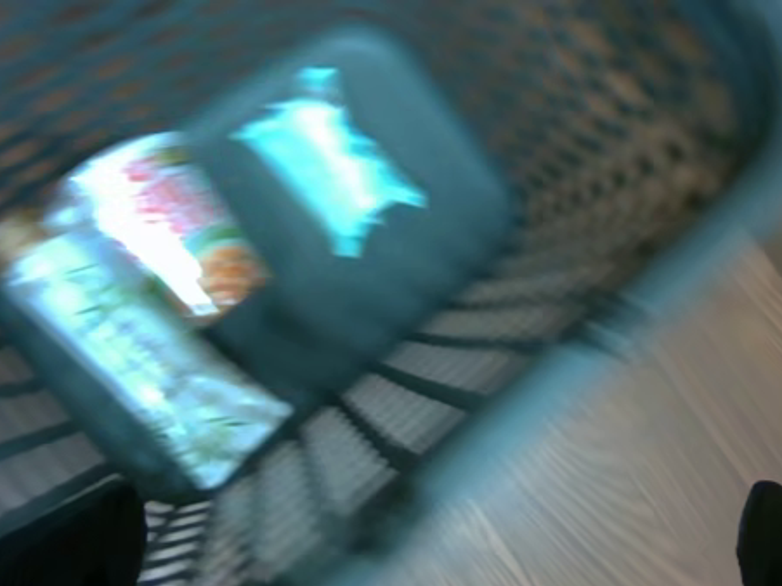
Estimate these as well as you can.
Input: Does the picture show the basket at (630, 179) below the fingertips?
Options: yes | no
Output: no
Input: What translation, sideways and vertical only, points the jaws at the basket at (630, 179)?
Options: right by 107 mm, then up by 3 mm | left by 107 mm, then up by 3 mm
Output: right by 107 mm, then up by 3 mm
